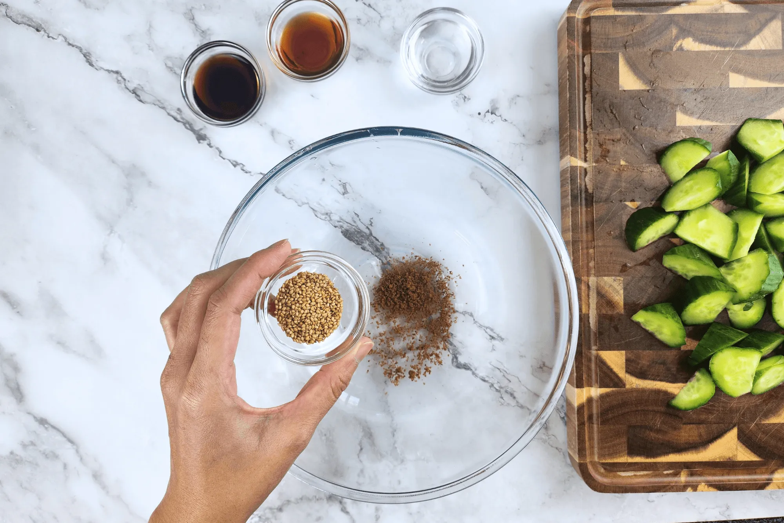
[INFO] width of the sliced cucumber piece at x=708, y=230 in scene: 2.8 centimetres.
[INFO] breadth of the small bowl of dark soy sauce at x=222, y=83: 6.3 centimetres.
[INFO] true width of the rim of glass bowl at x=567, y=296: 23.5 centimetres.
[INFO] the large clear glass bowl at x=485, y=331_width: 25.2 centimetres.
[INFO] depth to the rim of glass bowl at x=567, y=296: 40.6 centimetres.
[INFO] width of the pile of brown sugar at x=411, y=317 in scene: 5.4 centimetres.
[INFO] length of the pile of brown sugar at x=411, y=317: 8.7 centimetres.
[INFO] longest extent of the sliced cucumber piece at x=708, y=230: 4.1 centimetres.
